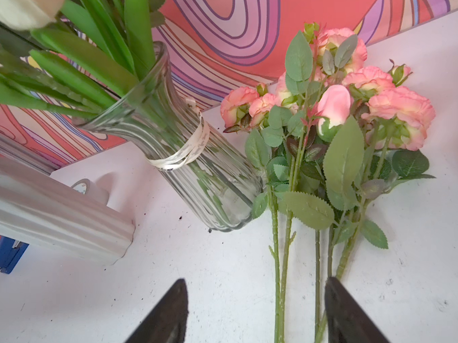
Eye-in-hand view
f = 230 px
From the camera's perspective, should a hand pushing the green leaf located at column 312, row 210 sideways toward the gripper start on its left or right side? Answer: right
Starting at the green leaf in the picture, which direction, right or left, leads horizontally to the white vase? Answer: left
Suppose a hand presses on the camera-view right side of the white vase and shoves it sideways; will the white vase go toward the gripper or away from the gripper? Answer: away from the gripper
